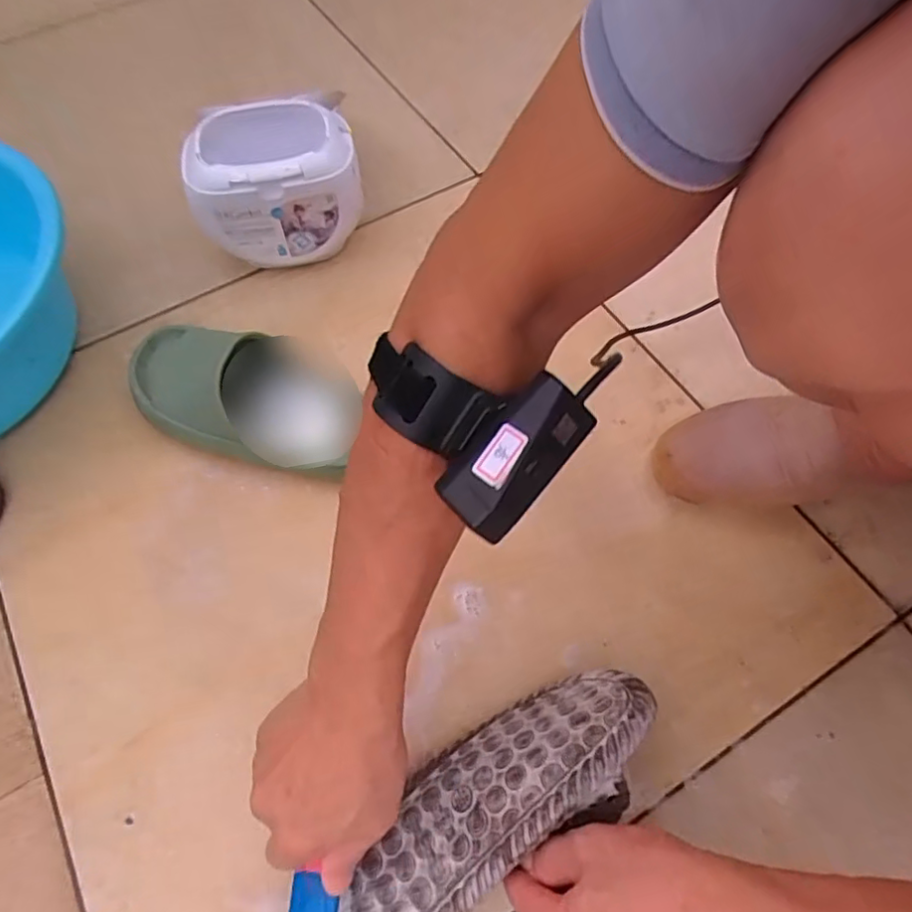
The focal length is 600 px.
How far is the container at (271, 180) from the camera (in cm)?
60.6
